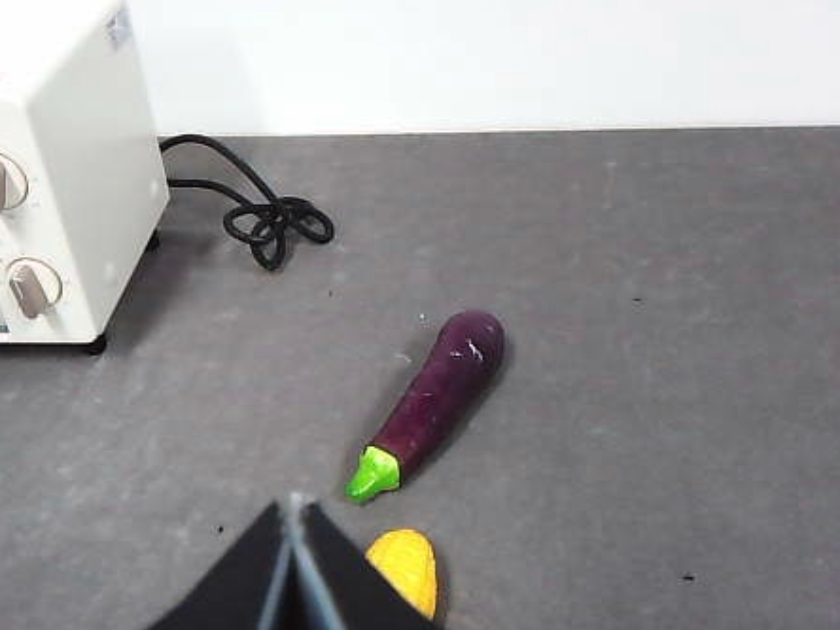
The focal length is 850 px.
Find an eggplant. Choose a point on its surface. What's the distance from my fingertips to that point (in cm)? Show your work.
Where the fingertips would meet: pixel (298, 522), depth ≈ 13.4 cm
Eggplant: pixel (462, 364), depth ≈ 52.1 cm
Ahead = object depth - fingertip depth = 52.1 - 13.4 = 38.7 cm
Right of the fingertips ≈ 10.0 cm
Down from the fingertips ≈ -2.2 cm
Distance = √(ahead² + right² + down²) = √(38.7² + 10.0² + (-2.2)²) = 40.0 cm
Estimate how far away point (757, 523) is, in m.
0.456
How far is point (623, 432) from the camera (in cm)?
51.6
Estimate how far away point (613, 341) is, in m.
0.582
